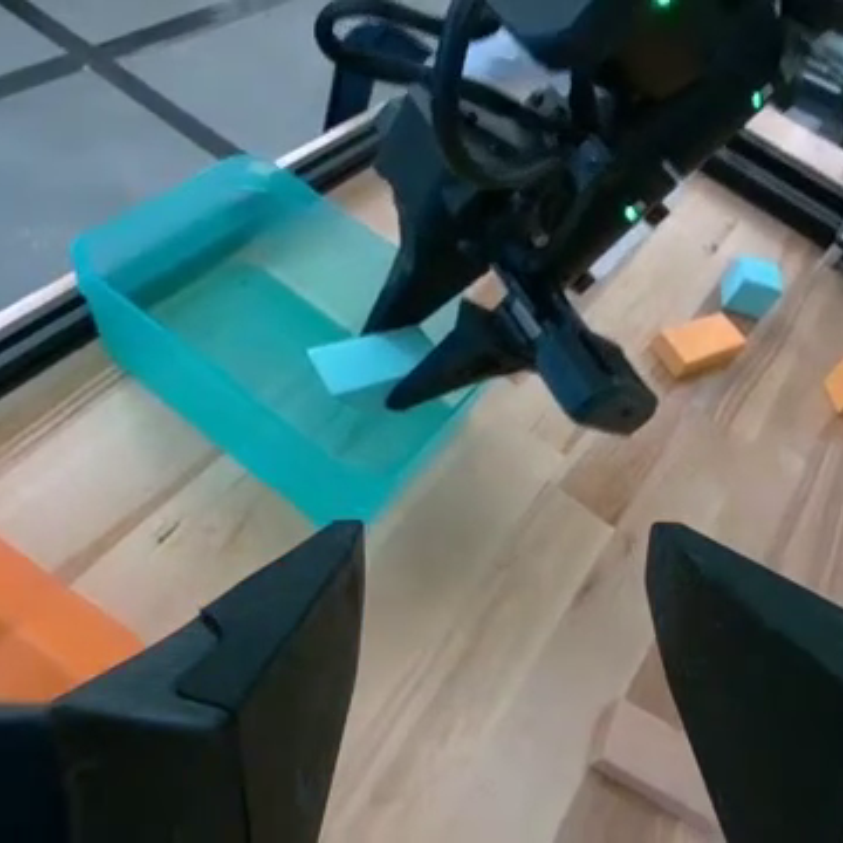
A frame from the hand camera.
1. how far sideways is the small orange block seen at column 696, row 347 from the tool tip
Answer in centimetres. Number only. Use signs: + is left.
-14.6
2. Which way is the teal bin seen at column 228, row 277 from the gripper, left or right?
left
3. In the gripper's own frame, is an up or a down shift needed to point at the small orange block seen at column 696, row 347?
down
